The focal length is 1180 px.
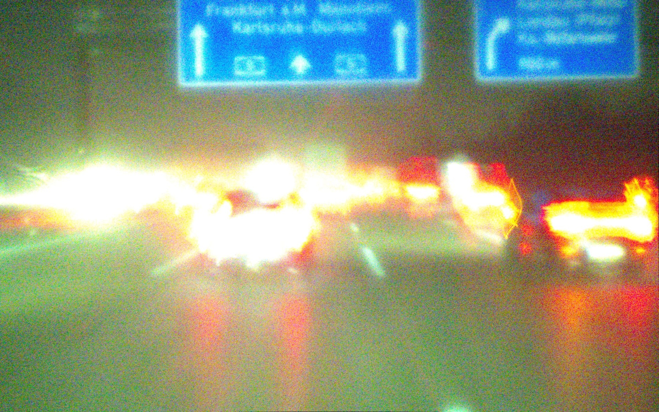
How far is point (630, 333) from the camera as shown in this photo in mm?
12446

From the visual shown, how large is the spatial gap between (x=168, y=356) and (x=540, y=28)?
35474 mm

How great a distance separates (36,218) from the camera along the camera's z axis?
3030 cm

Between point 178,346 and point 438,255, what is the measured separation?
1317 inches

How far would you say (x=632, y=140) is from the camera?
43.8m

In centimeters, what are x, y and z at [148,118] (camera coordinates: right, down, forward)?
(-667, -307, 4375)

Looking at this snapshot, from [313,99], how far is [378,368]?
113ft

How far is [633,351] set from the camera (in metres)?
10.8

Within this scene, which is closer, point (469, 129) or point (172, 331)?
point (172, 331)

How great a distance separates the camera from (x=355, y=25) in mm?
43699

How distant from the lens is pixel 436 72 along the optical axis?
143 feet

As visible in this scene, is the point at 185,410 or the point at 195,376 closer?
the point at 185,410

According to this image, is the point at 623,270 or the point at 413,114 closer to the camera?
the point at 623,270

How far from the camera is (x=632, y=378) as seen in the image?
945 cm

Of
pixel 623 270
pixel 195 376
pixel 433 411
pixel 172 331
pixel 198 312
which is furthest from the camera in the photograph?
pixel 623 270

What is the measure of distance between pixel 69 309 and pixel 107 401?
19.6 ft

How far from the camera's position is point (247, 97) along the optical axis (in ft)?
144

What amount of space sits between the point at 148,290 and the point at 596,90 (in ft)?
100

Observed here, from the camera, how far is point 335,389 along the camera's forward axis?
8.78m

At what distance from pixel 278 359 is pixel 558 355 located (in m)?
2.57

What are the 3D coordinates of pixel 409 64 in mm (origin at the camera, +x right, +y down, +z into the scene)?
(3051, -5080, 43673)

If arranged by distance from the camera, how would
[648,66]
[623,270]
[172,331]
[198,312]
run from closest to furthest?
1. [172,331]
2. [198,312]
3. [623,270]
4. [648,66]

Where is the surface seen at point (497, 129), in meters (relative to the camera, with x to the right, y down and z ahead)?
(6.38, -2.67, 43.97)
